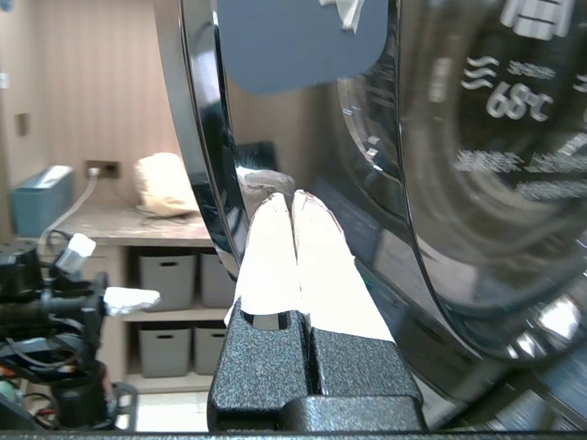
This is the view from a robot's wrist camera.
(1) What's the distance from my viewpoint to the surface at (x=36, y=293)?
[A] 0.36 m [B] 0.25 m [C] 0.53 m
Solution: C
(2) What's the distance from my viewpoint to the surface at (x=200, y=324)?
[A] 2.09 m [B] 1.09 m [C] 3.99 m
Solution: A
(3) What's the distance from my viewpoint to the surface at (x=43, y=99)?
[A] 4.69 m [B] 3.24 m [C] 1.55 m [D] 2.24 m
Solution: D
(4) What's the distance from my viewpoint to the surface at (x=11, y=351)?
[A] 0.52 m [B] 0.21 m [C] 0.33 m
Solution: A
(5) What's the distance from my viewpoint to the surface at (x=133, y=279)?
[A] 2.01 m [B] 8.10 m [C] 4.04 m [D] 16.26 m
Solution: A
